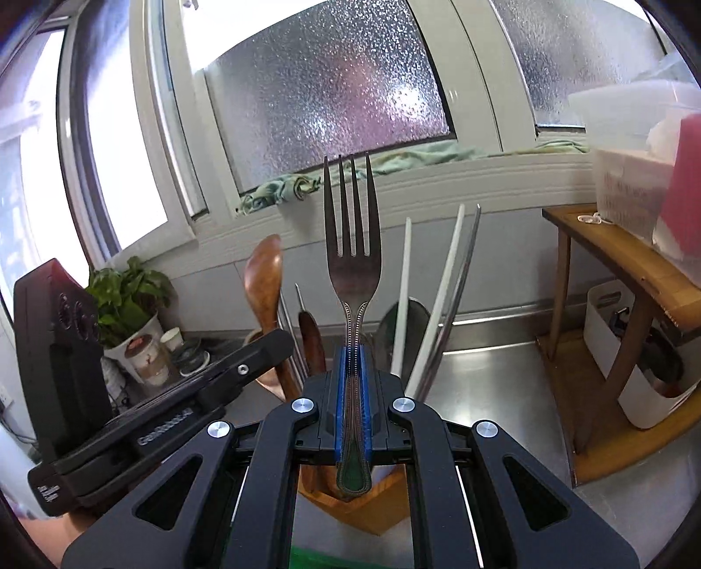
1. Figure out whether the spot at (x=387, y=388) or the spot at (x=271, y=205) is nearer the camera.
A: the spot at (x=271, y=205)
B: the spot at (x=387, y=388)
B
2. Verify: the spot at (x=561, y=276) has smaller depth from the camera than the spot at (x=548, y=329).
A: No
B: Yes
B
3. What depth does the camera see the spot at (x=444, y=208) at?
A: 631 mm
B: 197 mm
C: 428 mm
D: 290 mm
D
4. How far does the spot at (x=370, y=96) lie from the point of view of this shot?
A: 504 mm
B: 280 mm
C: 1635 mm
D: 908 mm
B
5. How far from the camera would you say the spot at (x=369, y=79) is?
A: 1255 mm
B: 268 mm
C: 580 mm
B
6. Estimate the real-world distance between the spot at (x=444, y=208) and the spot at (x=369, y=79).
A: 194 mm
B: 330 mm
A
